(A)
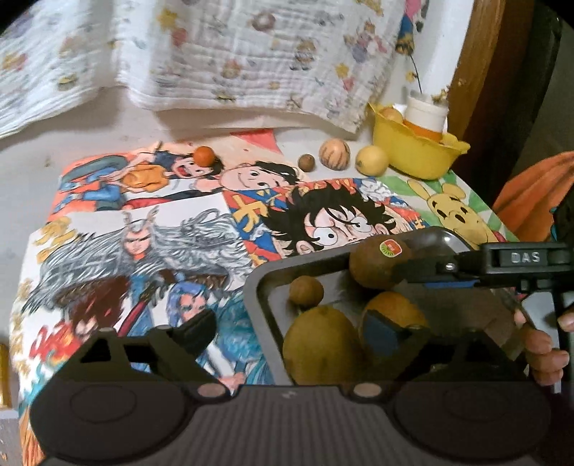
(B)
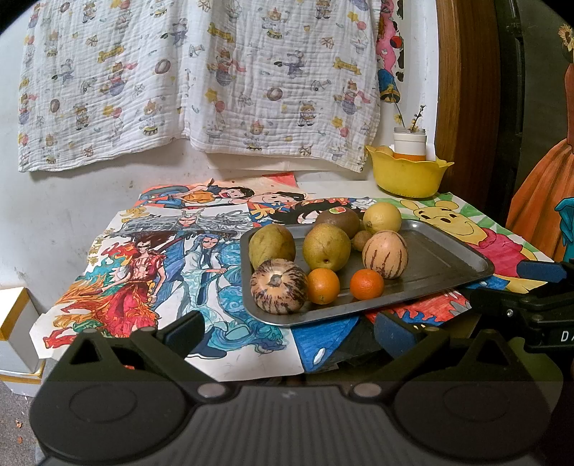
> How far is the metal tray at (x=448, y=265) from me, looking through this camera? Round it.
~30 cm
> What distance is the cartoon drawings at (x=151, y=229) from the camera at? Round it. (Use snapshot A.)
~26 cm
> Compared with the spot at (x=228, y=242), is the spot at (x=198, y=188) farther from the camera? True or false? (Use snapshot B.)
true
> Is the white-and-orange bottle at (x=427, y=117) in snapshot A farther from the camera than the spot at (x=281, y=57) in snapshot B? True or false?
false
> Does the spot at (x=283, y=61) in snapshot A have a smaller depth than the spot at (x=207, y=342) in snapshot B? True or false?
false
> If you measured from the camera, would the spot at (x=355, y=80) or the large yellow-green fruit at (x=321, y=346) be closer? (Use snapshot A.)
the large yellow-green fruit at (x=321, y=346)
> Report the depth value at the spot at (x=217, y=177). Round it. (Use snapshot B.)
~61 cm
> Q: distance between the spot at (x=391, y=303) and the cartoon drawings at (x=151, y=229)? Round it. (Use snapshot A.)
~25 cm
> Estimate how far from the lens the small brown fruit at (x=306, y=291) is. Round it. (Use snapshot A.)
~22 cm
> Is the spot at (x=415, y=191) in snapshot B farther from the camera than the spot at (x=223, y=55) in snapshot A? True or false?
true
